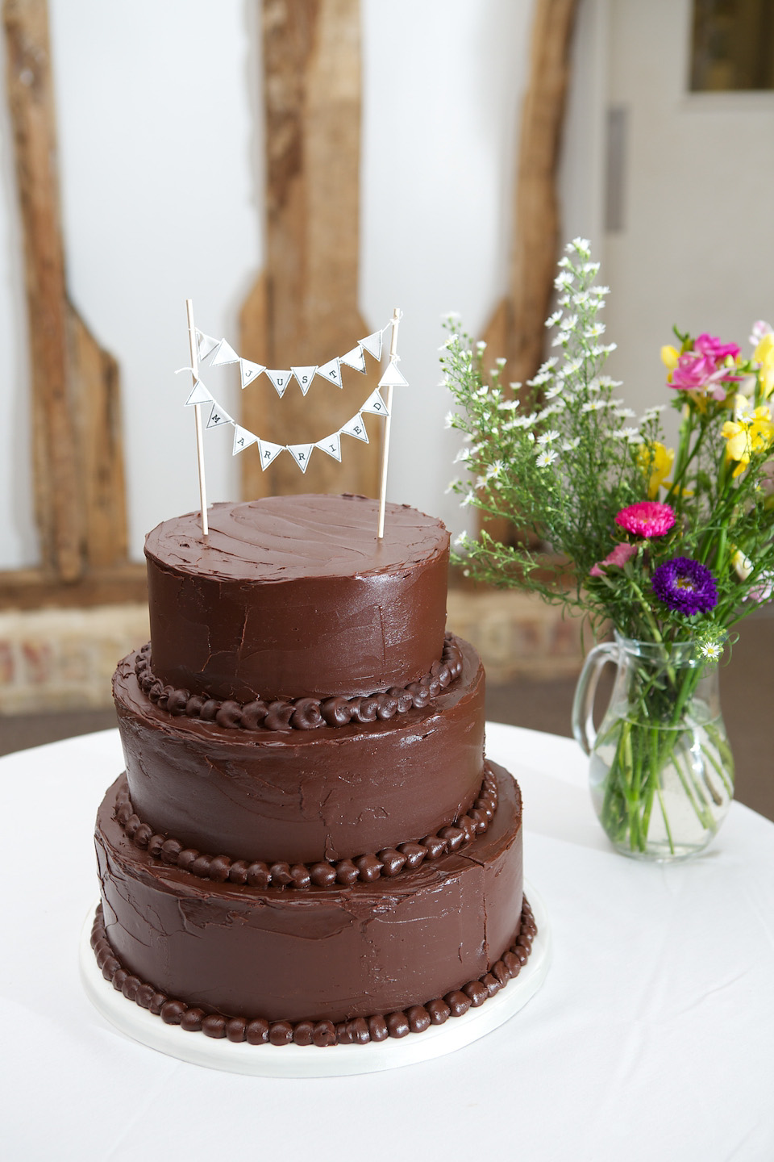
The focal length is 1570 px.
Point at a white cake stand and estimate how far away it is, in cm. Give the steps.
Pixel: (317, 1055)
Endpoints: (122, 1031), (533, 996)
Size in the image = sqrt((533 - 122)^2 + (1031 - 996)^2) = 412 px
Physical size: about 27.6 cm
Depth = focal length * physical size / size in the image = 1570 * 27.6 / 412 = 105.2 cm
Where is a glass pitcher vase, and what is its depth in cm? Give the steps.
Pixel: (655, 747)
Endpoints: (642, 643), (672, 858)
Size in the image = sqrt((672 - 642)^2 + (858 - 643)^2) = 217 px
Physical size: about 17.2 cm
Depth = focal length * physical size / size in the image = 1570 * 17.2 / 217 = 124.4 cm
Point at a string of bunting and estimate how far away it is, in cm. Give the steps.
Pixel: (304, 382)
Endpoints: (188, 396), (406, 385)
Size in the image = sqrt((406 - 188)^2 + (396 - 385)^2) = 218 px
Physical size: about 15.2 cm
Depth = focal length * physical size / size in the image = 1570 * 15.2 / 218 = 109.5 cm
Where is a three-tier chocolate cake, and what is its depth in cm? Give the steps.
Pixel: (305, 784)
Endpoints: (287, 496), (324, 1045)
Size in the image = sqrt((324 - 287)^2 + (1045 - 496)^2) = 550 px
Physical size: about 37.1 cm
Depth = focal length * physical size / size in the image = 1570 * 37.1 / 550 = 105.9 cm
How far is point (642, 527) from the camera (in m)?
1.14
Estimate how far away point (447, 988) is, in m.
1.09
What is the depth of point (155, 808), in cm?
109.2
